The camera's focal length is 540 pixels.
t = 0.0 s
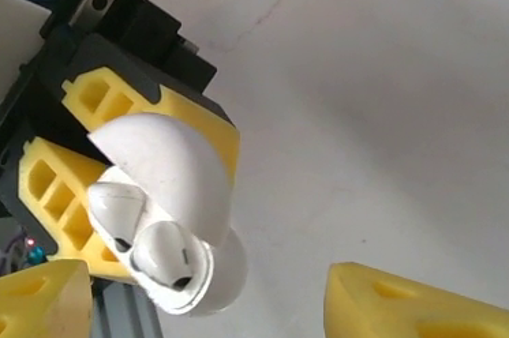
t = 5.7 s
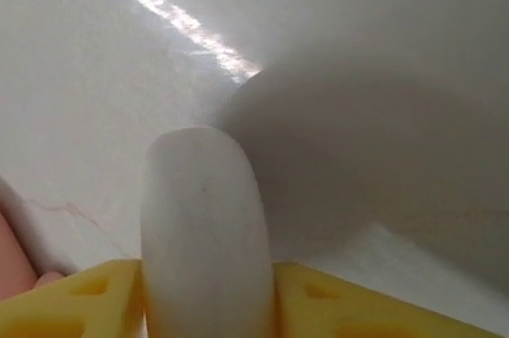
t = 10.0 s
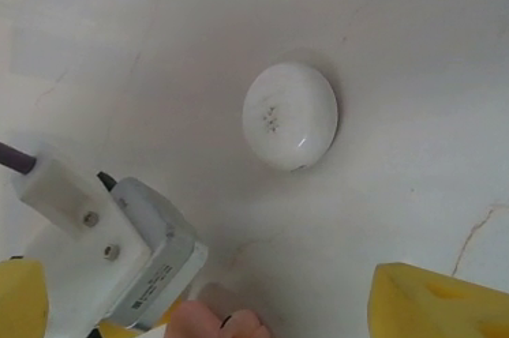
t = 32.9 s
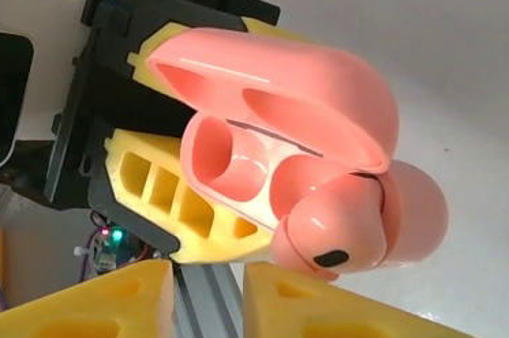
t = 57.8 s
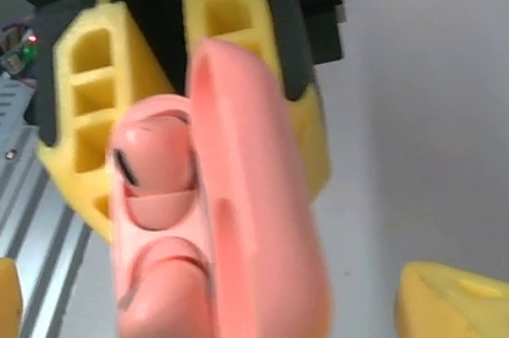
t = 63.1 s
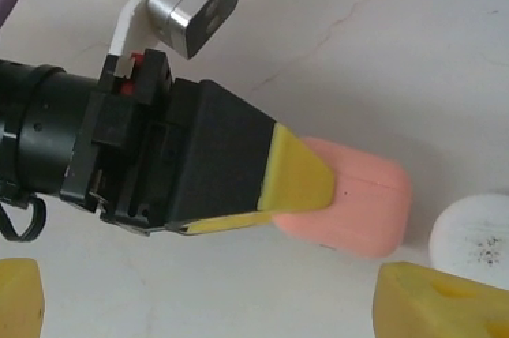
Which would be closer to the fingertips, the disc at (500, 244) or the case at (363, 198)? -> Closer one's the case.
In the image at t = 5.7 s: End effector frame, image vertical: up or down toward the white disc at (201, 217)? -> Up, in the image.
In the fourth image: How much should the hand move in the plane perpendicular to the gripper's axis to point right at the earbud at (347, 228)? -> Move 2.3 centimetres right and 1.2 centimetres up to align with the earbud at (347, 228).
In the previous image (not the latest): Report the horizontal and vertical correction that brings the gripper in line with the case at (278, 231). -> Shift 1.0 centimetres right and 2.2 centimetres up.
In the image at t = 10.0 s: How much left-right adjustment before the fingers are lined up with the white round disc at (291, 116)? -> Something like 3.6 centimetres right.
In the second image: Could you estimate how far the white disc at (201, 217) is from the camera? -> It's 7.9 centimetres away.
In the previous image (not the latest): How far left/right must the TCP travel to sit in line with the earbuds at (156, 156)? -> Looks like 1.0 centimetres left.
